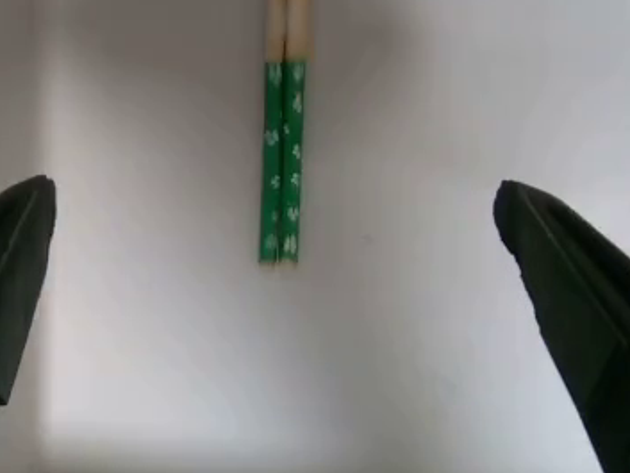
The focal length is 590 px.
Which is the more distant of the point at column 2, row 127 and the chopsticks at column 282, row 159?
(a) the point at column 2, row 127
(b) the chopsticks at column 282, row 159
b
Tell me the distance from the camera to the point at column 16, row 263.
(a) 19.6 centimetres
(b) 9.5 centimetres
b
From the viewpoint of this shot, is the point at column 320, row 452 under 10 centimetres away?
(a) Yes
(b) No
b
From the camera, how far is the point at column 79, row 182?
(a) 33.7 centimetres
(b) 22.5 centimetres
(c) 50.6 centimetres
(d) 15.0 centimetres
b
Is it the point at column 334, row 11 or the point at column 34, row 199 that's farther from the camera?
(a) the point at column 34, row 199
(b) the point at column 334, row 11
b
the depth at the point at column 595, row 404?
(a) 20.6 centimetres
(b) 89.0 centimetres
(c) 9.9 centimetres
(d) 42.8 centimetres
c
Say how far the point at column 320, row 452 is from the point at column 79, row 182.
(a) 30.3 centimetres
(b) 15.3 centimetres
b
Kindly provide the distance between the point at column 2, row 127 and the chopsticks at column 282, row 159.
(a) 22.7 centimetres
(b) 15.4 centimetres
(c) 10.4 centimetres
c
